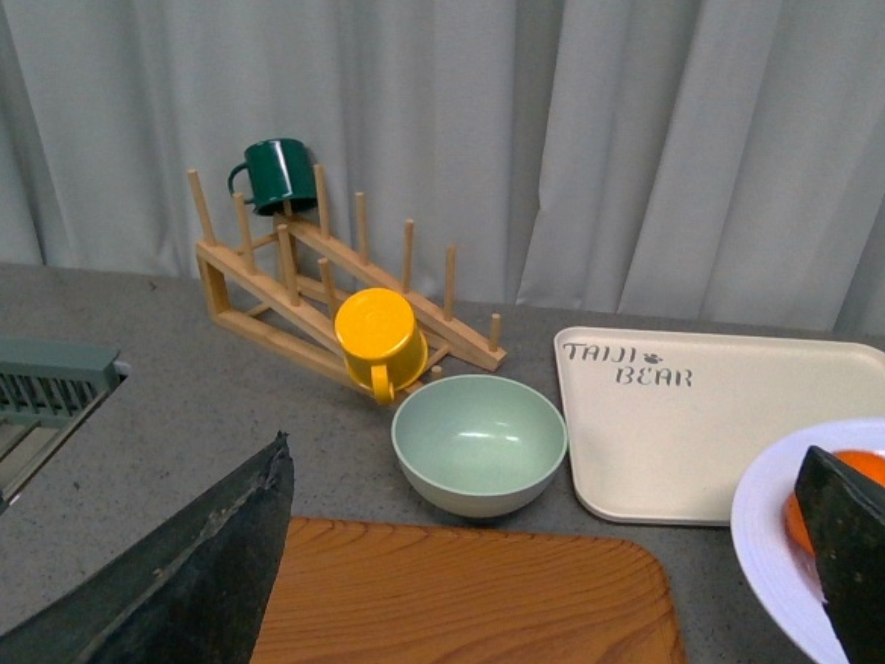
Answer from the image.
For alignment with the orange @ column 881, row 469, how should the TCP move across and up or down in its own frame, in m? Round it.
right: 0.26 / down: 0.20
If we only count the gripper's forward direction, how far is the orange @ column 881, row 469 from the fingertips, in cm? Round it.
23
